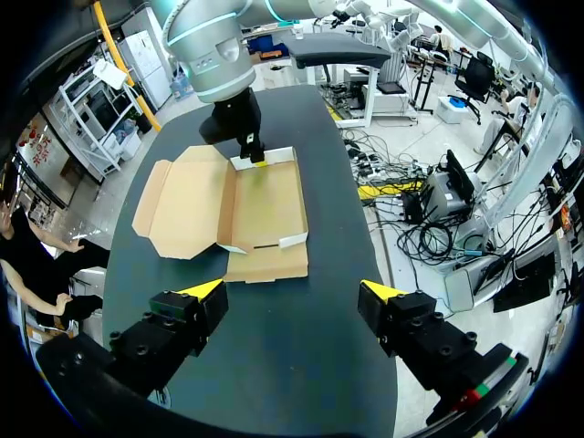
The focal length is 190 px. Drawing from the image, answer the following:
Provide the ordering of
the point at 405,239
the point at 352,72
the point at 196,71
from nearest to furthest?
the point at 196,71 < the point at 405,239 < the point at 352,72

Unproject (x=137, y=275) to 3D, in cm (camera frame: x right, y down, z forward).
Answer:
(-36.7, 14.4, 32.5)

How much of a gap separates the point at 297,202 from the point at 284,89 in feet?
1.678

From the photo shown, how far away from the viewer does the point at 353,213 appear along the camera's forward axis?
0.337 meters

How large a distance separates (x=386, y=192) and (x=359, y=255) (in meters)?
1.005

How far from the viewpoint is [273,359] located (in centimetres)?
23.2

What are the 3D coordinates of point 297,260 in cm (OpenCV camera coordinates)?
(0.7, 7.5, 30.6)

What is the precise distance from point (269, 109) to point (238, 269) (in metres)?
0.484

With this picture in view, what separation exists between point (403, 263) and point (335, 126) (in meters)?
0.799

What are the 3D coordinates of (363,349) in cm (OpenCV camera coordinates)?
(10.5, 20.5, 22.3)

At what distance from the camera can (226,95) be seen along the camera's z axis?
0.213 metres

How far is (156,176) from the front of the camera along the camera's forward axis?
32.0 centimetres

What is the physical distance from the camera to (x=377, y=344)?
0.731 feet

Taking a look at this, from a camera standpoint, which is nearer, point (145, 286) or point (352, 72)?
point (145, 286)

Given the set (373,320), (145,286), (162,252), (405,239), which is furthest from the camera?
(405,239)

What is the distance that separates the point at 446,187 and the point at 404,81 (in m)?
1.524

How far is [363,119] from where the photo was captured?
1.532 m

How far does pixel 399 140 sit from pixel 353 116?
1.572ft

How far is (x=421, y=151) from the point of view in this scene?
4.548 feet

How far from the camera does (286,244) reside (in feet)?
1.027

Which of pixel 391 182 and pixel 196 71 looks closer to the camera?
pixel 196 71

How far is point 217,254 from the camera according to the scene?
0.329m

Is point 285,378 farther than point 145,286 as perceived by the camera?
No
